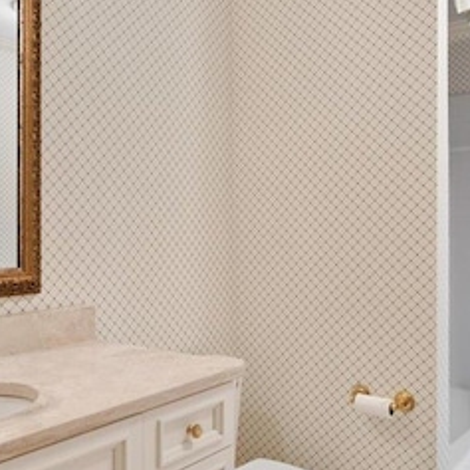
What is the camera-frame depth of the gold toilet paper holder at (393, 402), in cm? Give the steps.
Edges: (349, 395), (416, 404)
Actual size across the view ≈ 21.8 cm
Size in pixels = sqrt((416 - 349)^2 + (404 - 395)^2) = 68 px
Focal length ≈ 570 px
Depth = focal length * actual size / size in pixels = 570 * 21.8 / 68 = 182.7 cm
